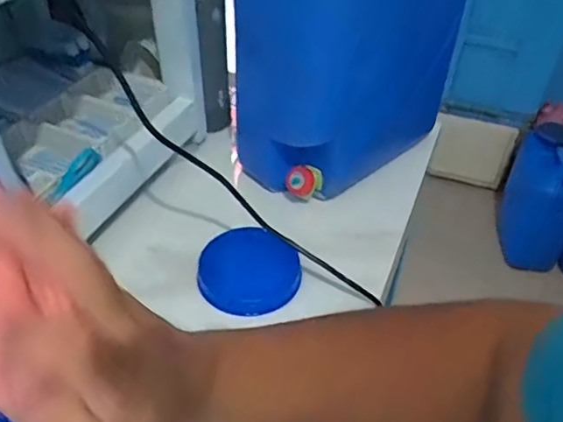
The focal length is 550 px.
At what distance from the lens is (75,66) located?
806 millimetres

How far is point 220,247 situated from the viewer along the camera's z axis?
650 mm

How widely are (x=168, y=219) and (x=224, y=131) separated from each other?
19.2 centimetres

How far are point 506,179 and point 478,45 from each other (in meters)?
0.80

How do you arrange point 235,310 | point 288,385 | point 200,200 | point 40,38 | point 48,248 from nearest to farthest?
point 48,248
point 288,385
point 235,310
point 200,200
point 40,38

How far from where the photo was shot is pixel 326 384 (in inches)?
13.86

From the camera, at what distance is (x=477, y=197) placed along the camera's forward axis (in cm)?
215.0

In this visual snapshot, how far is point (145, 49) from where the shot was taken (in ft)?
2.69

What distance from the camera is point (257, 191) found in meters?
0.79

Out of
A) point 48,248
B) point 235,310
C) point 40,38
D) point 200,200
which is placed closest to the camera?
point 48,248

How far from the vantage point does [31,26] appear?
832 mm

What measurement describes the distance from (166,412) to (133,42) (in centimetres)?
66.5

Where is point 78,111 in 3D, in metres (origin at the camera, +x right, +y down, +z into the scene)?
(-0.276, -0.135, 0.774)

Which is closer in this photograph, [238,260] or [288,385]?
[288,385]

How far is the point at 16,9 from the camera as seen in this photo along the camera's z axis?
2.743 ft

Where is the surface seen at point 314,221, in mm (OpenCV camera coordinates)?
(46, 15, 765)

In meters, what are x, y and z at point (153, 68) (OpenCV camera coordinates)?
(-0.189, -0.211, 0.836)

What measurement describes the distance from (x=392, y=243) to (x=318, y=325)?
37.6 cm

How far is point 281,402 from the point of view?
1.151 feet

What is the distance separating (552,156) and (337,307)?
1339 mm

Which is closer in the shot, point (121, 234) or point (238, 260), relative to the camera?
point (238, 260)

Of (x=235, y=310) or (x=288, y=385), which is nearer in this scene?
(x=288, y=385)

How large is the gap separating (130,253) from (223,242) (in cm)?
18.2
